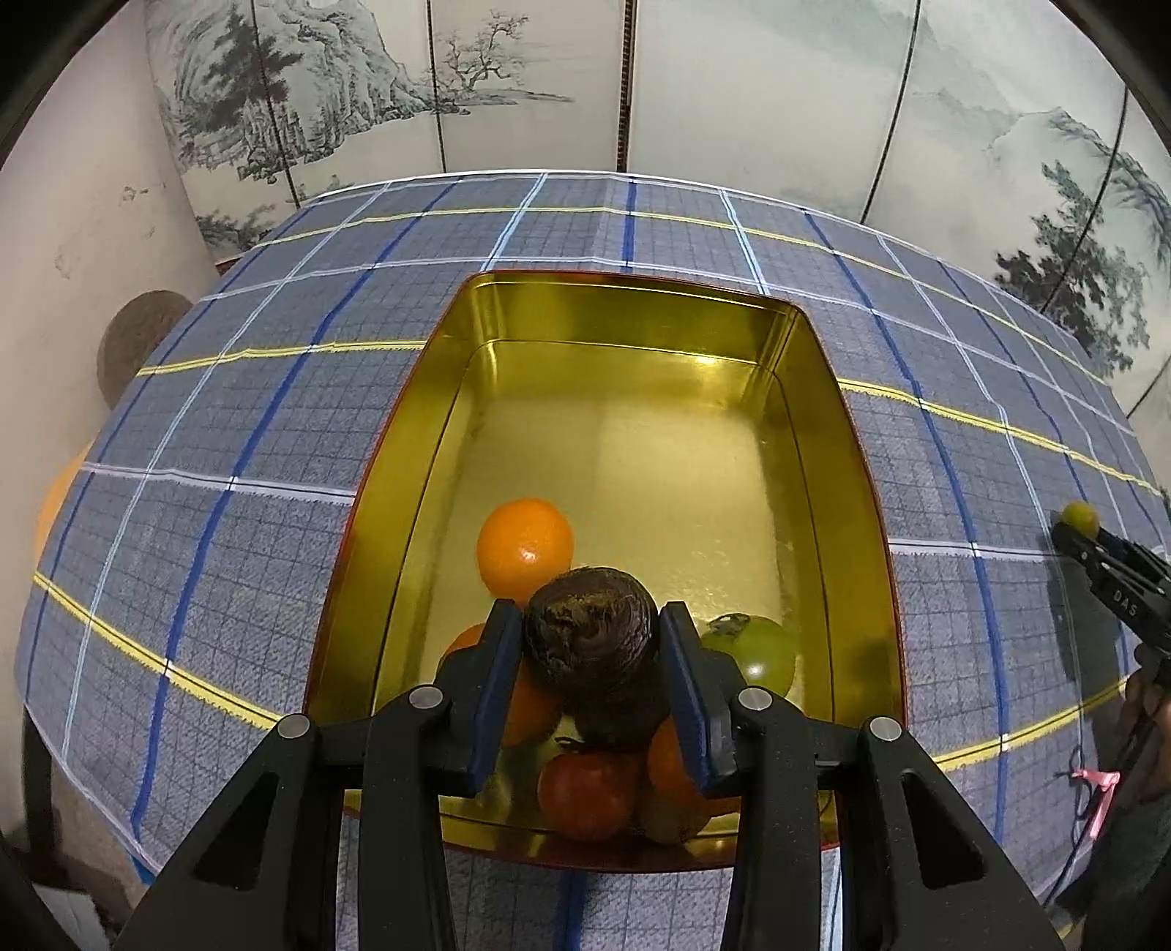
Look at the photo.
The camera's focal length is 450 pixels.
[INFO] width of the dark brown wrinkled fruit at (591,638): 1.4 inches.
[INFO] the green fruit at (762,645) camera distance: 5.0 inches.
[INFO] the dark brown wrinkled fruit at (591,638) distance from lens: 4.2 inches.
